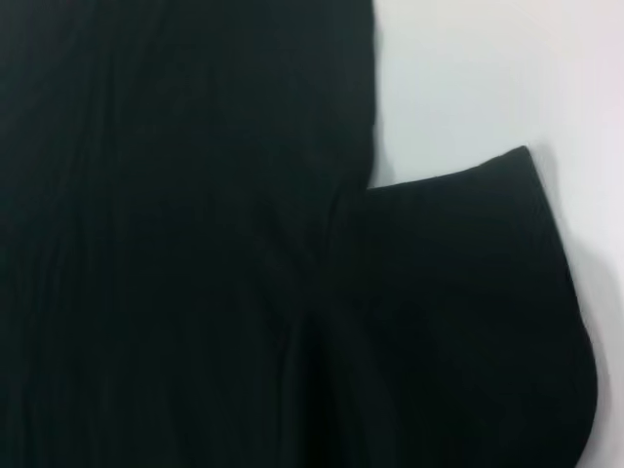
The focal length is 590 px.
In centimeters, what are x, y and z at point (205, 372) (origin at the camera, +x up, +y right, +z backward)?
(-6.9, -5.6, -29.6)

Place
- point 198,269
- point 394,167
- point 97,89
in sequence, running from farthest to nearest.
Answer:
point 97,89 > point 198,269 > point 394,167

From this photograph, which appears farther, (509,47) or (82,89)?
(82,89)

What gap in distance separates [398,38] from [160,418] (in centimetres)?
22.6

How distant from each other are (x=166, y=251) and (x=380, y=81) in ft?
0.513

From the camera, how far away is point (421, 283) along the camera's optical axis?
242 millimetres

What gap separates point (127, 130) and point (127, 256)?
100mm

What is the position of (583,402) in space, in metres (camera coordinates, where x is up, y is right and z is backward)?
(-0.054, 0.087, -0.195)

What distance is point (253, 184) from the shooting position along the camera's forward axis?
0.320m

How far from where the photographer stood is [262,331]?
0.283m

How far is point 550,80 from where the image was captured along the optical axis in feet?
0.782

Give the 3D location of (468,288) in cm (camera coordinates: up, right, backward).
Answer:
(-2.0, 5.9, -23.0)

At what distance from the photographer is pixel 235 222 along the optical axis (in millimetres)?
319

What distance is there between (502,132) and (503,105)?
1.2cm

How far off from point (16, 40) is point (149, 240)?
0.357 m

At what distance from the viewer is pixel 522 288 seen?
0.715ft

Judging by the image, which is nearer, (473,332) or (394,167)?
(473,332)

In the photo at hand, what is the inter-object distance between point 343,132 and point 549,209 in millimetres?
111

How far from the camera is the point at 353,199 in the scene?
0.909ft

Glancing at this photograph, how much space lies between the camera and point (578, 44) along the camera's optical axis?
0.236m

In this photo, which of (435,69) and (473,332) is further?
(435,69)

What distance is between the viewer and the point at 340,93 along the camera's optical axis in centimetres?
30.4

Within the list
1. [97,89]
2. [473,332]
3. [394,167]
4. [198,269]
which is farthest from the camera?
[97,89]
